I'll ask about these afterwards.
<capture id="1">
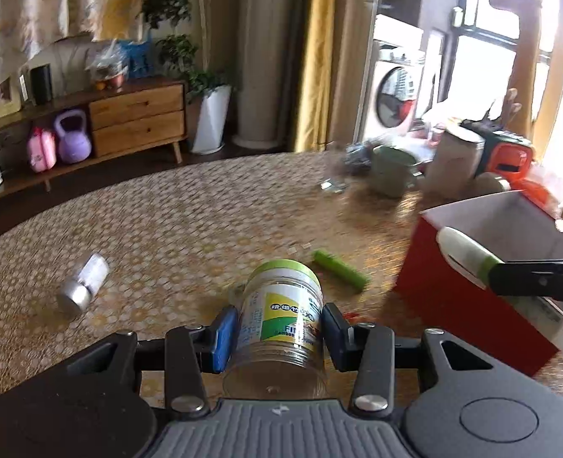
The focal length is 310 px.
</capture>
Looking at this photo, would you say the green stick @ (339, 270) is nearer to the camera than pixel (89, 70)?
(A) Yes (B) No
(A)
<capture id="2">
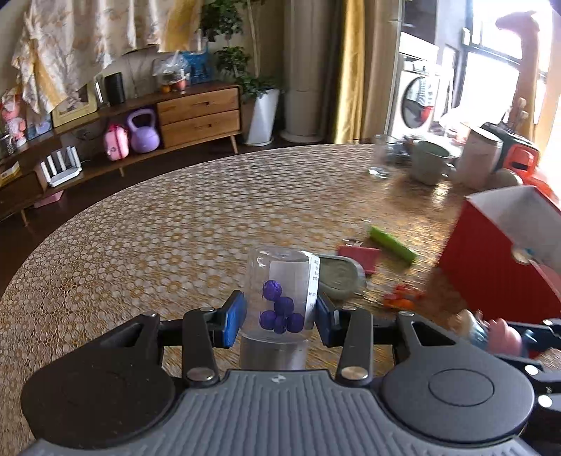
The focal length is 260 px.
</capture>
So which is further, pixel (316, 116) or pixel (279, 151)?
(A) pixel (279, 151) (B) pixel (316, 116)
(B)
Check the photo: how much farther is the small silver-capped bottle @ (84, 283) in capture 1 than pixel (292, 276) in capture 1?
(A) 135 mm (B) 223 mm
(A)
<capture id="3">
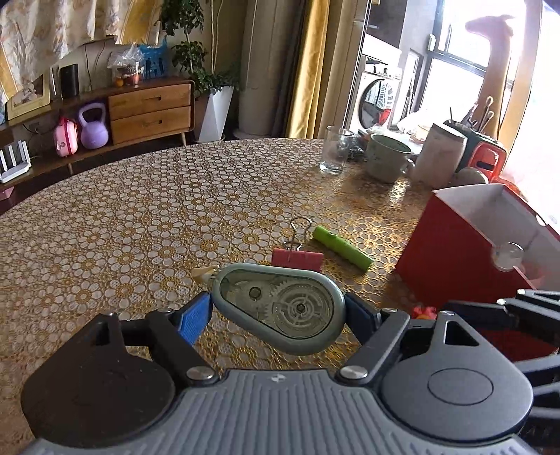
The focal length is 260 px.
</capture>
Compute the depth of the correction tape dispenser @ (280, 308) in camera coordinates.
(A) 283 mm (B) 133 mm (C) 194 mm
(B)
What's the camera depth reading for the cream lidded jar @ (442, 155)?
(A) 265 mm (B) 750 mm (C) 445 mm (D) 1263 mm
(C)
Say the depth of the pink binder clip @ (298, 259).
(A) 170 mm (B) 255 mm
(B)
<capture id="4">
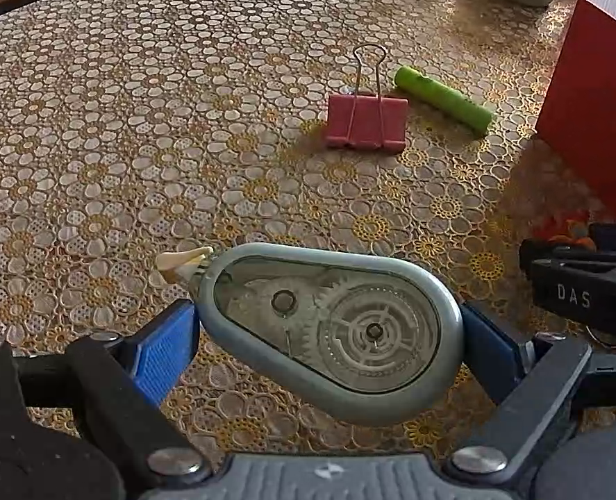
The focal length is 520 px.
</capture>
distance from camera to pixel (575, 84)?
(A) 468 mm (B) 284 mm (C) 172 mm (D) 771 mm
(B)
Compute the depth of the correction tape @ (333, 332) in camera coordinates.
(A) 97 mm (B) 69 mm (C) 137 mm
(C)
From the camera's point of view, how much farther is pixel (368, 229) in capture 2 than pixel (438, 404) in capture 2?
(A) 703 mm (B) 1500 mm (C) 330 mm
(C)
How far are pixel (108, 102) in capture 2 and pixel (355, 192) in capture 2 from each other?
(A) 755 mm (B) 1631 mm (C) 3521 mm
(B)
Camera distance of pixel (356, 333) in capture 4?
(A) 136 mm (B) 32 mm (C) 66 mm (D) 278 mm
(A)
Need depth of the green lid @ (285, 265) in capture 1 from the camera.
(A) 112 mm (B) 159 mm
(B)
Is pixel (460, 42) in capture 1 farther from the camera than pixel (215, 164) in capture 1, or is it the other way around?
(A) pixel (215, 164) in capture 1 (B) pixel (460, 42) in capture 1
(B)
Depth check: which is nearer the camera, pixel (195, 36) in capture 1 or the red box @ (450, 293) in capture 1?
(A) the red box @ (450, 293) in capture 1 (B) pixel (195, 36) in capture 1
(A)
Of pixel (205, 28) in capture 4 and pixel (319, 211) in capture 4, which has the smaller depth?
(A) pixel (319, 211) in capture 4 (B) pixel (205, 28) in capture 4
(A)
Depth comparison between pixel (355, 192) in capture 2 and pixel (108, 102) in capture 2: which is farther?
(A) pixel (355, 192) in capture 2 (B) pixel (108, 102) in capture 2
(B)
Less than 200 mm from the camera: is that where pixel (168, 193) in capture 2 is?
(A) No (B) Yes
(A)
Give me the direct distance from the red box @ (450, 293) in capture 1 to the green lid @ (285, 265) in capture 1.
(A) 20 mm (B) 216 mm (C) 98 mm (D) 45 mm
(B)
